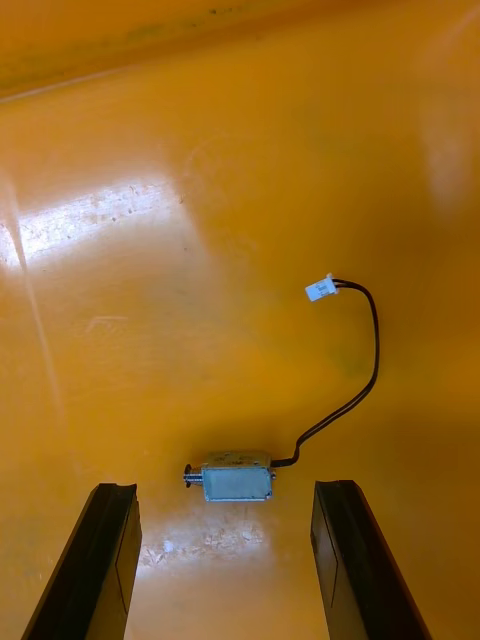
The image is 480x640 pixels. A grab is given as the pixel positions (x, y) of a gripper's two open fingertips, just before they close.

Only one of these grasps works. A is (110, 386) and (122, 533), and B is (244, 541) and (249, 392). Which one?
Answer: B

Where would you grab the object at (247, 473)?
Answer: [[223, 420], [233, 517]]

